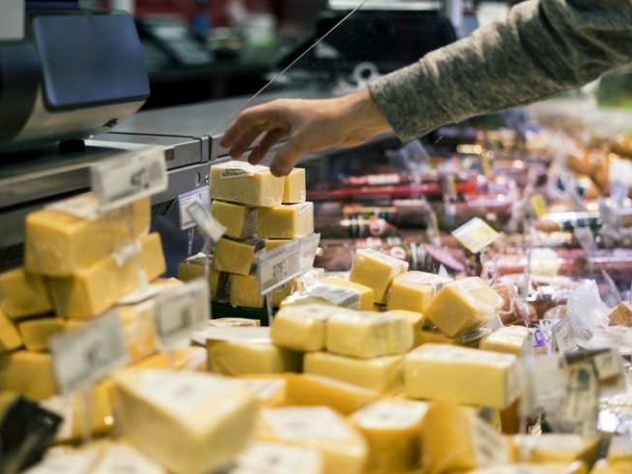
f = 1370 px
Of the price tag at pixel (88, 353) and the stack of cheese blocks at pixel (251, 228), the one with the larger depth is the stack of cheese blocks.
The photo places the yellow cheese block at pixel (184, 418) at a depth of 1.1 metres.
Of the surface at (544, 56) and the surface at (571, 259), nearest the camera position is the surface at (544, 56).
